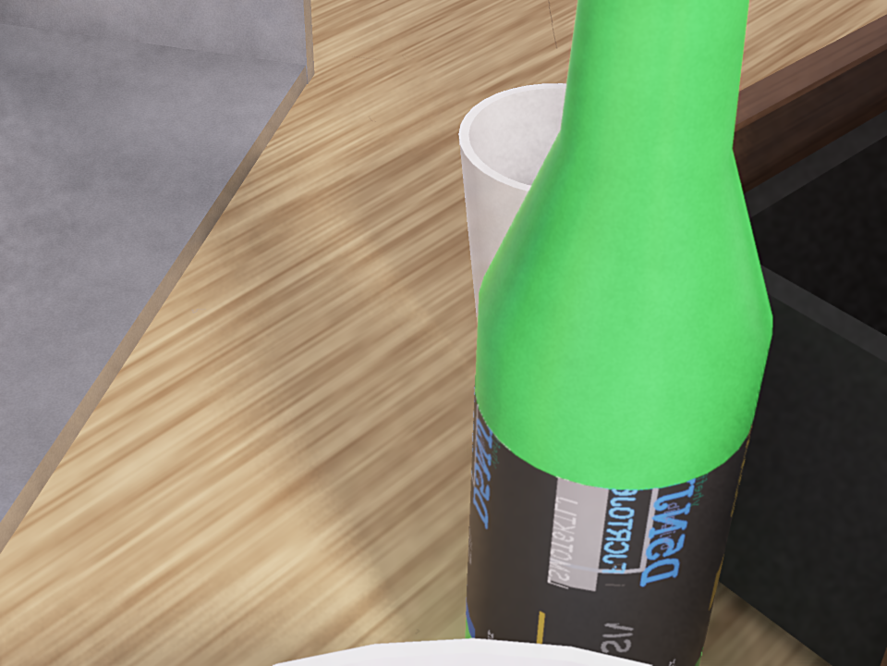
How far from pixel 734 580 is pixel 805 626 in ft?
0.079

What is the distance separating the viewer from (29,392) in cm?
44.6

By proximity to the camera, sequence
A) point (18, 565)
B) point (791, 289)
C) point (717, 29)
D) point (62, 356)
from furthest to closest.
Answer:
1. point (62, 356)
2. point (18, 565)
3. point (791, 289)
4. point (717, 29)

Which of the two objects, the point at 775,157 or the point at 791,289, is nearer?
the point at 791,289

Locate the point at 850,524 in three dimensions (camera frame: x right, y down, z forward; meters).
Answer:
(0.101, 0.048, 0.339)

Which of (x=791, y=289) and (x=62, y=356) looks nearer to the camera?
(x=791, y=289)

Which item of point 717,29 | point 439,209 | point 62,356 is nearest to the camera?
point 717,29

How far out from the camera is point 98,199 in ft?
1.747

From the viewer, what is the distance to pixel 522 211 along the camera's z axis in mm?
266

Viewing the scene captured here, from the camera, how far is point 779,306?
0.325 metres

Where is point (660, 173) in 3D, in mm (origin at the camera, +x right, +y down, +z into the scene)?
(38, -28, 241)

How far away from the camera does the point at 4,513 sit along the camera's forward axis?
405 millimetres

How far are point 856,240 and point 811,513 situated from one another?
97 mm

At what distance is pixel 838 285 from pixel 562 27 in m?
0.298

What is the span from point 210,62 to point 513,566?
382mm

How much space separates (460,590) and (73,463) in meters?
0.133

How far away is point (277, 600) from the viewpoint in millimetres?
394

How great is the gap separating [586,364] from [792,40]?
1.495ft

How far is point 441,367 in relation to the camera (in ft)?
1.554

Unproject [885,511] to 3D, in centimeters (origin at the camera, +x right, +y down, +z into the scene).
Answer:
(10.6, 4.3, 32.8)

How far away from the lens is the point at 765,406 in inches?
13.53

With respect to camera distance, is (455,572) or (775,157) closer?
(775,157)

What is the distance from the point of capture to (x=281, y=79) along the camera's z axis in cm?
60.7
